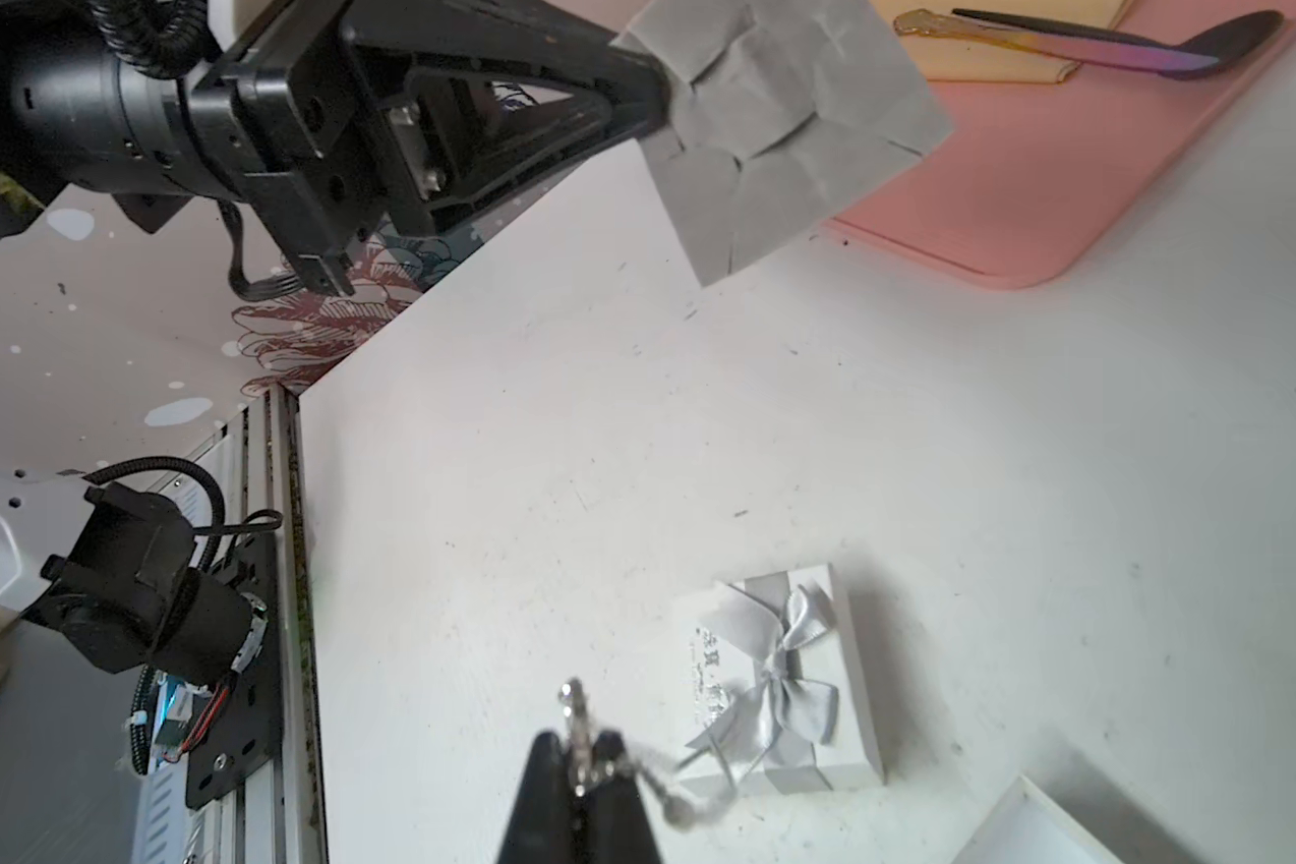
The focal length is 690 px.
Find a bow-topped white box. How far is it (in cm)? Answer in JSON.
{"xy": [775, 651], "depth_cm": 27.4}
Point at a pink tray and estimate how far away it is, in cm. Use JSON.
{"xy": [1053, 156], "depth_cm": 40.2}
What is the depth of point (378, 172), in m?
0.196
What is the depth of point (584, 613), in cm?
38.5
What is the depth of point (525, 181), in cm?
20.1
